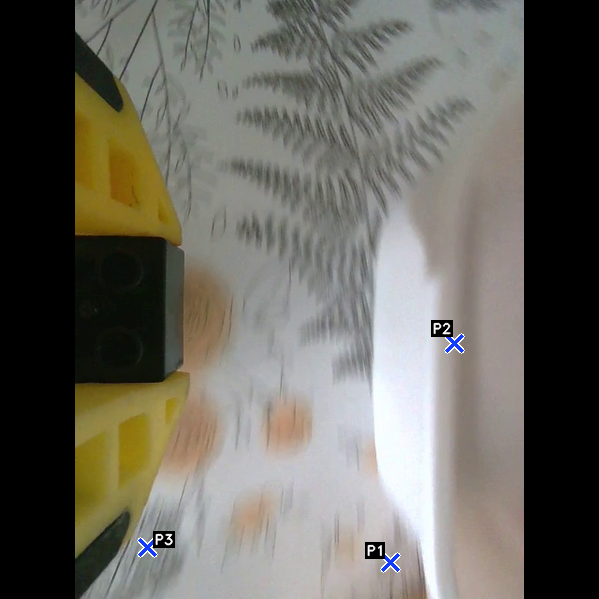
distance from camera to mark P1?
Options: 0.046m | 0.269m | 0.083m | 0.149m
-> 0.149m
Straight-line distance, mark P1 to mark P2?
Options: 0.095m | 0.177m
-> 0.095m
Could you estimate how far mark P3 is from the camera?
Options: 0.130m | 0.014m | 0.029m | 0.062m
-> 0.130m
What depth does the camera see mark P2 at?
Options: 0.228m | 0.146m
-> 0.146m
